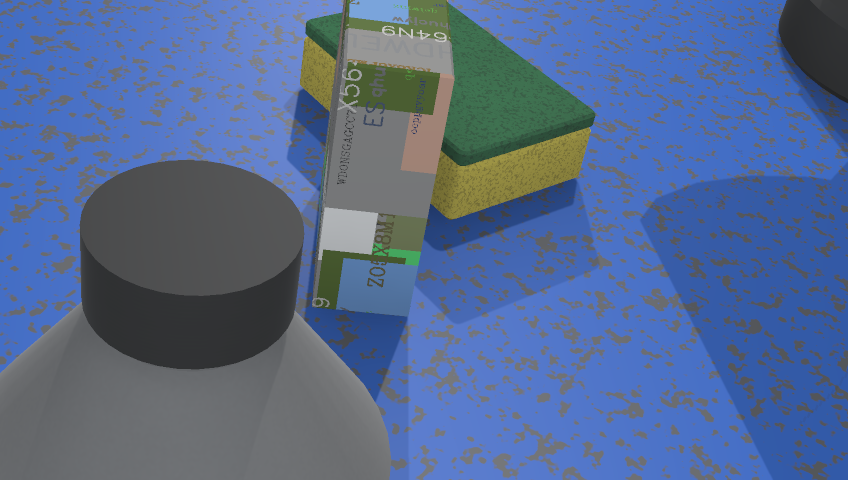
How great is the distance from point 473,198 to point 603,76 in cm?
12.8

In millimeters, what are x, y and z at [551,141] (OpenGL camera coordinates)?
(44, 34, -431)

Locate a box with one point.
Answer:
(381,152)

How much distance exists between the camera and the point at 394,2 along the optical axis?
355mm

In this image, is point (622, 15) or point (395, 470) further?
point (622, 15)

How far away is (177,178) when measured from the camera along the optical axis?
0.175 metres

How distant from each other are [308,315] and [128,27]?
17.9cm

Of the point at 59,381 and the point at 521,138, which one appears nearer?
the point at 59,381

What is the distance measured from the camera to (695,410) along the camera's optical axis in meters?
0.367

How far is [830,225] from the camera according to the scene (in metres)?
0.456

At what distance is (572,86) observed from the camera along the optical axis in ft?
1.669

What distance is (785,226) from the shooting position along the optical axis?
451 mm

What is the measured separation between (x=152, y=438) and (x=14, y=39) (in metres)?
0.342

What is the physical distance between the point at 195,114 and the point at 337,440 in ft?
0.935

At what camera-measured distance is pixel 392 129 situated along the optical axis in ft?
1.105

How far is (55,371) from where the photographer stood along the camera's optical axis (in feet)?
0.575

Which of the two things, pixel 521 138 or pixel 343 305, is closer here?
pixel 343 305

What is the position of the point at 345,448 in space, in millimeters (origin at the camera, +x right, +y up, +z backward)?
(-12, -31, -185)
